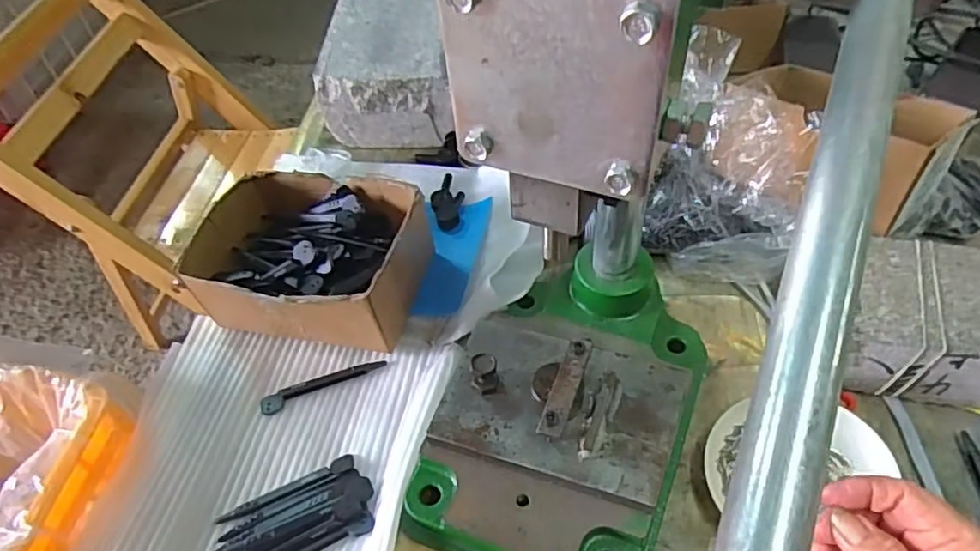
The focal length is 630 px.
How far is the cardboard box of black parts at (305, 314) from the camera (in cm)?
51.8
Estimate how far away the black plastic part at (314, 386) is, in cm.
49.3
